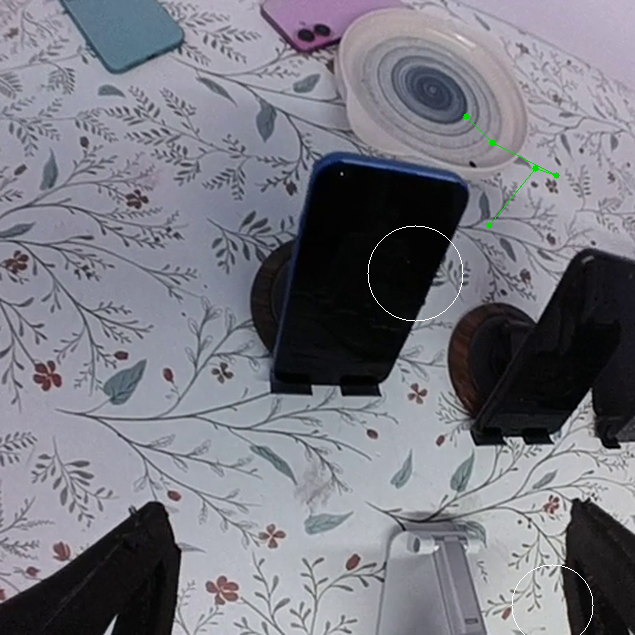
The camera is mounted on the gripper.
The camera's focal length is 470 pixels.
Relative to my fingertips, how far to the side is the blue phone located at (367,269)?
Estimate: 0.002 m left.
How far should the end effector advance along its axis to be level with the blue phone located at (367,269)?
0.144 m.
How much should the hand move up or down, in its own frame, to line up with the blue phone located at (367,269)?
It's 0.003 m up.
